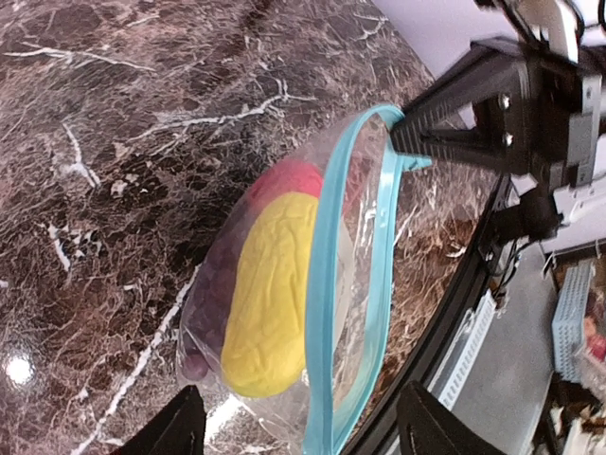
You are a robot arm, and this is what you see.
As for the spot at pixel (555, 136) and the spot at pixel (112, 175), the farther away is the spot at pixel (112, 175).
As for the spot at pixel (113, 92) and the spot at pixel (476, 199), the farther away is the spot at pixel (476, 199).
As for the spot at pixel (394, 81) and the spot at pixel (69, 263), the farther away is the spot at pixel (394, 81).
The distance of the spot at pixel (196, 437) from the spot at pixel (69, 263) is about 0.195 m.
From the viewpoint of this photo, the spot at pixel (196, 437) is 0.082 m away.
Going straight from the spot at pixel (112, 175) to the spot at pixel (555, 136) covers 0.305 m.
